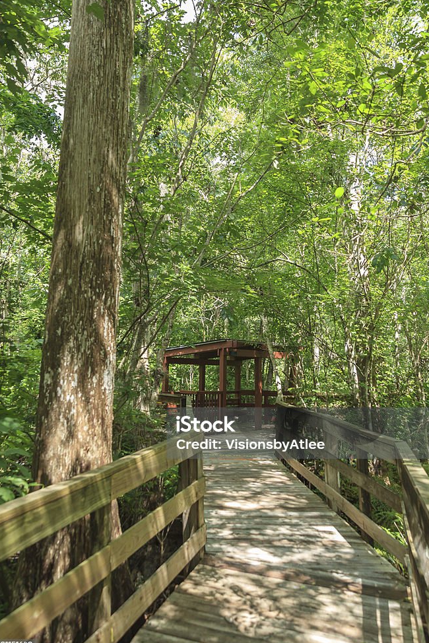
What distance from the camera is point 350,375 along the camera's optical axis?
7402 mm

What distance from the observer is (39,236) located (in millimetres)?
4689

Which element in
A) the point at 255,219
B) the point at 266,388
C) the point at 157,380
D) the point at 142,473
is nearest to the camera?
the point at 142,473

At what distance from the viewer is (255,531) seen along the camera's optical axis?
13.6 ft

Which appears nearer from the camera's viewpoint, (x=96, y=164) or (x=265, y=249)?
(x=96, y=164)

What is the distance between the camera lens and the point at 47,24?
6.51 meters

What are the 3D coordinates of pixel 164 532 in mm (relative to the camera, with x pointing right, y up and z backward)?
(-571, -2382, -4923)

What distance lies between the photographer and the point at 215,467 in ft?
24.5

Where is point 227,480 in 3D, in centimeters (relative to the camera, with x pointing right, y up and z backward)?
(19, -233, -637)

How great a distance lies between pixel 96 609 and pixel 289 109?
7.54 m

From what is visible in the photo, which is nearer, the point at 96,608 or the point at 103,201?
the point at 96,608

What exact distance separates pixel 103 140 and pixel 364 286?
514 cm

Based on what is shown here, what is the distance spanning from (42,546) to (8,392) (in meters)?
2.21

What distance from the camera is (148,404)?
6680 millimetres

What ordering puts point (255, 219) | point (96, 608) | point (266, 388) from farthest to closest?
point (266, 388) → point (255, 219) → point (96, 608)

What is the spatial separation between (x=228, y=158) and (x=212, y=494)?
744 centimetres

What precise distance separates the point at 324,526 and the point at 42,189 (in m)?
4.29

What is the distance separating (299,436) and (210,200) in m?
6.19

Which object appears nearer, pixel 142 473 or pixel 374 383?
pixel 142 473

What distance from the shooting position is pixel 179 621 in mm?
2469

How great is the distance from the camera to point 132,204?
16.0ft

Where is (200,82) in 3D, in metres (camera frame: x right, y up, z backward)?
(-0.21, 3.50, -6.37)

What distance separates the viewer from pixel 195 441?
11.5 ft
